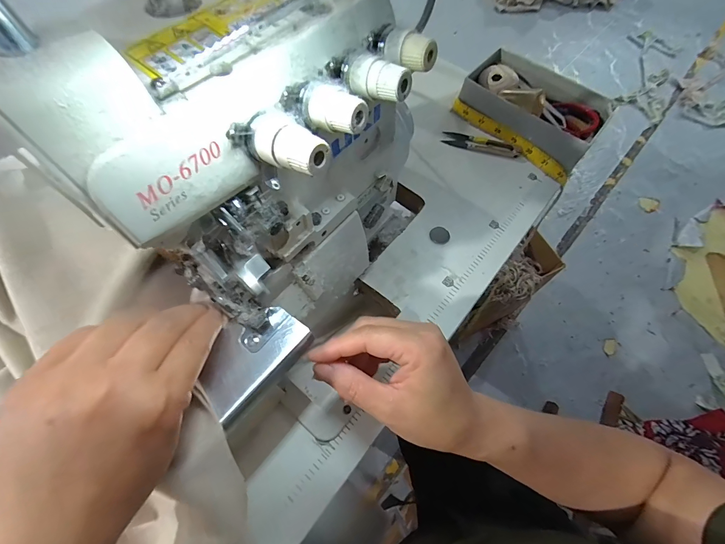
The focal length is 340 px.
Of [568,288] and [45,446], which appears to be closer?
[45,446]

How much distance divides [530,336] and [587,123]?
82.1 cm

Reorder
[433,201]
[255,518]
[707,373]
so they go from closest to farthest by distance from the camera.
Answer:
[255,518] → [433,201] → [707,373]

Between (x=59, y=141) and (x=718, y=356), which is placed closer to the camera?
(x=59, y=141)

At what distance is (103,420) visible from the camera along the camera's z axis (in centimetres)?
14.8

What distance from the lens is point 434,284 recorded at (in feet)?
1.188

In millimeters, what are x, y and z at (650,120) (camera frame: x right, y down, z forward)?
(1471, -772, 1733)

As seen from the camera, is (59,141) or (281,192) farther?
(281,192)

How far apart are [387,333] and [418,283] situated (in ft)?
0.481

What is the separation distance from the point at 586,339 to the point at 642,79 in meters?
1.678

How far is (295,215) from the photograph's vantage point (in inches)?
9.24

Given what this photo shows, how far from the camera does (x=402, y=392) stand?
0.223 meters

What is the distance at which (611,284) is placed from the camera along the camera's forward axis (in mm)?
1217

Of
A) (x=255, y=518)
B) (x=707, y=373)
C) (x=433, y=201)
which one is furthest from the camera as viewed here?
(x=707, y=373)

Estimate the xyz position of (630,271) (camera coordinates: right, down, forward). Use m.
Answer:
(0.976, -0.002, 1.240)

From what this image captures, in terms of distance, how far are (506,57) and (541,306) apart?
0.898m

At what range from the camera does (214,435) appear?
0.680 feet

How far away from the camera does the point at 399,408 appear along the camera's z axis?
0.221 m

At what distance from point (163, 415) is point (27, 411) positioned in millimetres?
53

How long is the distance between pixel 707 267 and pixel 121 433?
70.16 inches

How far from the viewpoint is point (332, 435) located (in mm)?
295

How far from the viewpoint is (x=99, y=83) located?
13.1 cm

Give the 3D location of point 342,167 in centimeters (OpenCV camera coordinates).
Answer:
(-1.6, -8.1, 26.3)
